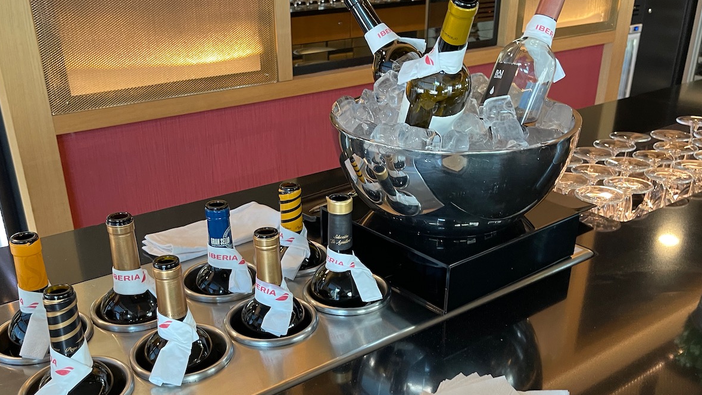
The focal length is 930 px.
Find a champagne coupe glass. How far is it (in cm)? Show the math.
Location: (604, 201)
Edges: (576, 190), (630, 210)
Apparent size = sqrt((630 - 576)^2 + (210 - 190)^2) = 58 px
Actual size ≈ 9.5 cm
Depth = focal length * actual size / apparent size = 930 * 9.5 / 58 = 152.3 cm
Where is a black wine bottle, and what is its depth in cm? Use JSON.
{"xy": [69, 347], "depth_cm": 98.9}
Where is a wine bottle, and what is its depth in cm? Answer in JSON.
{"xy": [531, 54], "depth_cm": 122.6}
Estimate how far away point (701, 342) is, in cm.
113.7
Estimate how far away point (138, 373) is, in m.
1.068
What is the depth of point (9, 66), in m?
2.104
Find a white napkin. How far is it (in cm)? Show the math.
Location: (199, 238)
Edges: (144, 249), (280, 215)
Apparent size = sqrt((280 - 144)^2 + (249 - 215)^2) = 140 px
Actual size ≈ 21.2 cm
Depth = focal length * actual size / apparent size = 930 * 21.2 / 140 = 140.8 cm
